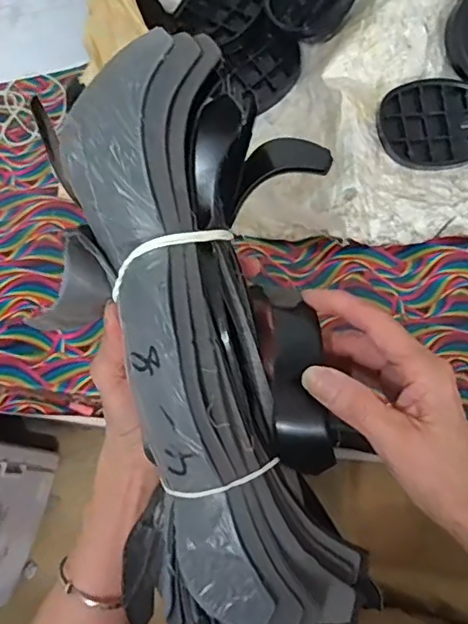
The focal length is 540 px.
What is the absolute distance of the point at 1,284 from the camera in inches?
21.01

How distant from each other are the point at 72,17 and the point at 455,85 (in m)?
0.44

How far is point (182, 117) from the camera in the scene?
26.3cm

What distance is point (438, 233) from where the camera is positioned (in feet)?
1.65

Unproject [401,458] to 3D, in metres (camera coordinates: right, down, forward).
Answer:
(0.089, 0.077, 0.283)

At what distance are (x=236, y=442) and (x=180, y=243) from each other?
0.11 metres

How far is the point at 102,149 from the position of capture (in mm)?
273

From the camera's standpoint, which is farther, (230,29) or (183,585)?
(230,29)

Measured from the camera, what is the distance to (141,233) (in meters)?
0.28

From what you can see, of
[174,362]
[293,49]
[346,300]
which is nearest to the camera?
[174,362]

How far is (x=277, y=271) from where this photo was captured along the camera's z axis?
516 millimetres

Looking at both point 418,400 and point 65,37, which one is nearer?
point 418,400

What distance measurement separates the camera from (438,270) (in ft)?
1.67

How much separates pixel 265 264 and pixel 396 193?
15.0 cm

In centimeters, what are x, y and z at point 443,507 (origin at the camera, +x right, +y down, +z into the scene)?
(11.1, 10.3, 28.4)

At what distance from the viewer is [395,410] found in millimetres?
295

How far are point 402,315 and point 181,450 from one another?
288 mm

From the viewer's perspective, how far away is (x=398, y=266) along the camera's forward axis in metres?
0.51

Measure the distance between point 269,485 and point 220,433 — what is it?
0.140 ft

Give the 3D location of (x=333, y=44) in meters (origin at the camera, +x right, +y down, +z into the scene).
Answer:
(0.104, -0.280, 0.553)

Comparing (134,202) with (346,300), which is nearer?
(134,202)

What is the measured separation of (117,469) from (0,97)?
45.6 cm

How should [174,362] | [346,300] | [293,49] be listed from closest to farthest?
[174,362] < [346,300] < [293,49]
